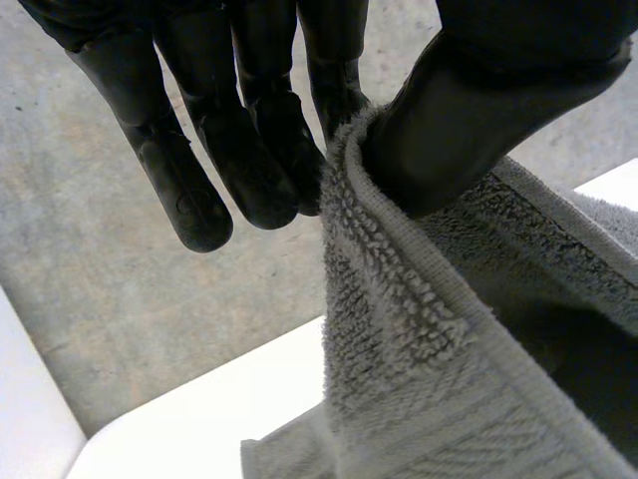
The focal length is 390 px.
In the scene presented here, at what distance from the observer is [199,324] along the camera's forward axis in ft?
2.054

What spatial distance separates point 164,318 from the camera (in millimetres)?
612

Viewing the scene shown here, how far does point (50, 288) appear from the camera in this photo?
22.38 inches

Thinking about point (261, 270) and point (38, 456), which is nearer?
point (38, 456)

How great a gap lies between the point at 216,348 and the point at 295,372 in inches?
6.69

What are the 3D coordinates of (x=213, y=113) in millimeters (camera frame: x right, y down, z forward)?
(-35, -43, 129)

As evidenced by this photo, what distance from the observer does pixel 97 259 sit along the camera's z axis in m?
0.582

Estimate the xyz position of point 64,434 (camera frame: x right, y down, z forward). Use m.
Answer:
(-0.352, 0.264, 0.534)

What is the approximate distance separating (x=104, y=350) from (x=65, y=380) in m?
0.068

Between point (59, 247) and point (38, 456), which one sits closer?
point (38, 456)

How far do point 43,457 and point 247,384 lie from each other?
10.16 inches

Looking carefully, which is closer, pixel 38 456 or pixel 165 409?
pixel 38 456

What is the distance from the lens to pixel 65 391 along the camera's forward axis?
0.580 meters

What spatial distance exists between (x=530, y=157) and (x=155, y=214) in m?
0.706

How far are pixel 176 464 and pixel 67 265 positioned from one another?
13.02 inches

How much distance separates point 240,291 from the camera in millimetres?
640

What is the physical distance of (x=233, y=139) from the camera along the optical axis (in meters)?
0.127

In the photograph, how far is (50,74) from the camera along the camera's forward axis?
0.552 m

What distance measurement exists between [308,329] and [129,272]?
0.293 m

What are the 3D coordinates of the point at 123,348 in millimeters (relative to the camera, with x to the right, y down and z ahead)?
(-303, 163, 599)

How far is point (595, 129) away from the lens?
810 millimetres
